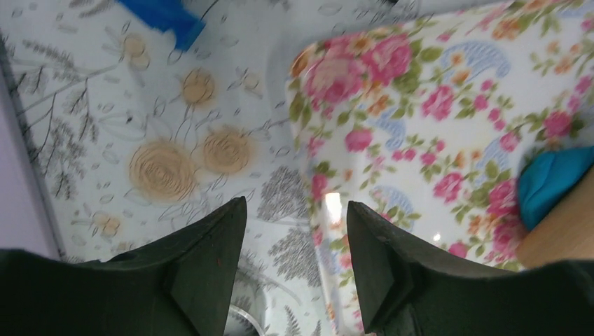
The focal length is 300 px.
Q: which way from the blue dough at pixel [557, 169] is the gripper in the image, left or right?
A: Left
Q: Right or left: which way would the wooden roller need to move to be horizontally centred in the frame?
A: Left
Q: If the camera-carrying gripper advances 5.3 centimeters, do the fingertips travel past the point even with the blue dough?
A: Yes
